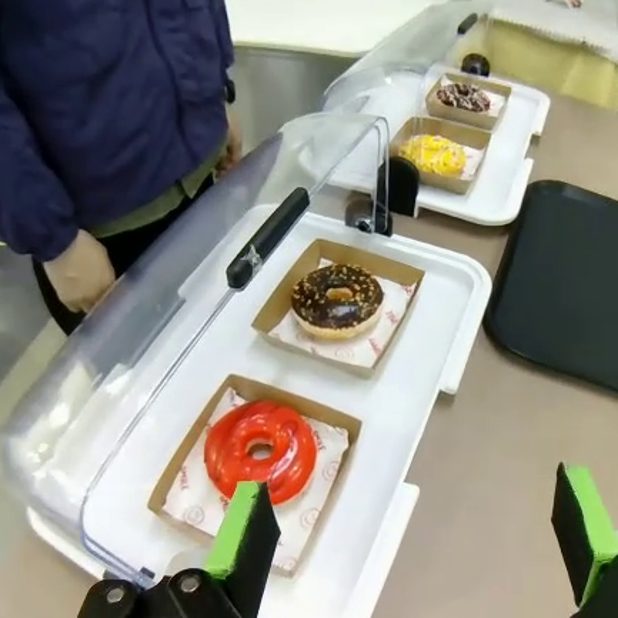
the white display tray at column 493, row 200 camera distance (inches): 26.6
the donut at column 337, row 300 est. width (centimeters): 8.9
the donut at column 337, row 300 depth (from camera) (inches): 20.2
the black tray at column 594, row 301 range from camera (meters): 0.574
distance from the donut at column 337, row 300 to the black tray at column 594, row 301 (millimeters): 303
